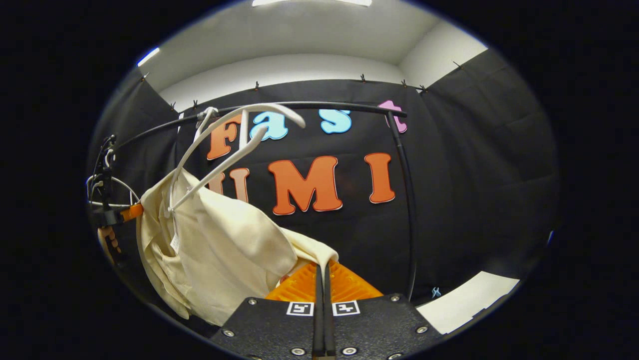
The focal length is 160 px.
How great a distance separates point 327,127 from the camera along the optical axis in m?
0.885

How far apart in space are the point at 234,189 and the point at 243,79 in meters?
1.181

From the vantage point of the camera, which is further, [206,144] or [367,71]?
[367,71]

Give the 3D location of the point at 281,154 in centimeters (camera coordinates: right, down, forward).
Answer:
(-21.8, -18.9, 86.3)

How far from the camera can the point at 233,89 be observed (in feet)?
3.321

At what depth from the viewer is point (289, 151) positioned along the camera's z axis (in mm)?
865

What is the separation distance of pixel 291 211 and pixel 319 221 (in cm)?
15.6

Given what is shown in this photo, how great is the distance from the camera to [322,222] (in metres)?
0.810

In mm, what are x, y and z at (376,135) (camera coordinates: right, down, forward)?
(335, -332, 878)

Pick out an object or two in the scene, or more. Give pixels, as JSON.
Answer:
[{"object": "hanger", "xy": [224, 155]}]

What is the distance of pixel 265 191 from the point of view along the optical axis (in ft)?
2.748

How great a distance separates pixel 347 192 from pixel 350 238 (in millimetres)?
277

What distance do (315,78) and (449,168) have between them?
1.314 m

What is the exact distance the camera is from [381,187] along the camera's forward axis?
82.1 centimetres

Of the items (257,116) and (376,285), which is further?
(257,116)

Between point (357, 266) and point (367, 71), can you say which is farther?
point (367, 71)

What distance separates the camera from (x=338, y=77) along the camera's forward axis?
42.06 inches

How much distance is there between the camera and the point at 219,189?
847 millimetres
